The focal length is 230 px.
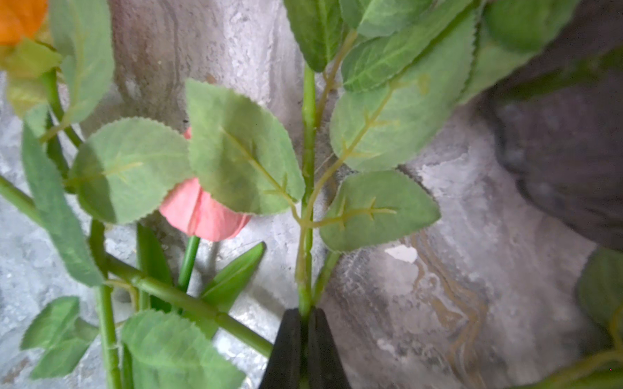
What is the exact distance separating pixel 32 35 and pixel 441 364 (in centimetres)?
20.2

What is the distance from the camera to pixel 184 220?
0.080 meters

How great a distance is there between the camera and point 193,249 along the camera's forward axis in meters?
0.100

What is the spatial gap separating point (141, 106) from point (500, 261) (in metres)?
0.177

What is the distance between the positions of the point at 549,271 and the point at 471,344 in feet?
0.135

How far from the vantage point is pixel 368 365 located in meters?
0.105

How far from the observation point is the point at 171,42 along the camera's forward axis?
11.2 centimetres

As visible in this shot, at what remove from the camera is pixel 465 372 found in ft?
0.332

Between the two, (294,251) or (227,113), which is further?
(294,251)

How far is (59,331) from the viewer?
0.093m

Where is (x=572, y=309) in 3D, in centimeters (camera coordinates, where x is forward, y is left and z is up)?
(9.6, -10.3, -4.2)

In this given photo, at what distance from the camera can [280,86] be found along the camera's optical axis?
107mm

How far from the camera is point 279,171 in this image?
0.268ft

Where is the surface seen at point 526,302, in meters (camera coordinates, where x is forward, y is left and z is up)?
(0.098, -0.087, -0.040)

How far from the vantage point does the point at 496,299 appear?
0.099 m

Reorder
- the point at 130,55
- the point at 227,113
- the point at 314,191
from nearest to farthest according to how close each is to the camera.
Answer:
the point at 227,113, the point at 314,191, the point at 130,55

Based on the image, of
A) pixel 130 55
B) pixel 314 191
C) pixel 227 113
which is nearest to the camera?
pixel 227 113

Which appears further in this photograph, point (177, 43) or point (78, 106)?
point (177, 43)

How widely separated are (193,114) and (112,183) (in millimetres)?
40

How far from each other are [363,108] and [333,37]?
0.026 meters

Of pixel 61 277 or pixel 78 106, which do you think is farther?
pixel 61 277

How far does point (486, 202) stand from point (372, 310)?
6.4 cm

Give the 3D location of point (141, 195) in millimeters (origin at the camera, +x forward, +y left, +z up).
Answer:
(79, 58, 0)
